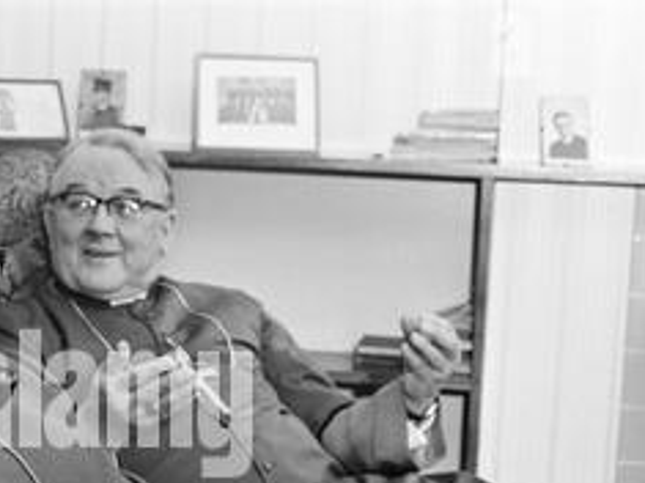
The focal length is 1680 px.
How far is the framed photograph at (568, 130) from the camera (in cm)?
386.3
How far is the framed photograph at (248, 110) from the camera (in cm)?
390.8
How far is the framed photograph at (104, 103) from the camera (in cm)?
400.8
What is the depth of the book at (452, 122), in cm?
380.1
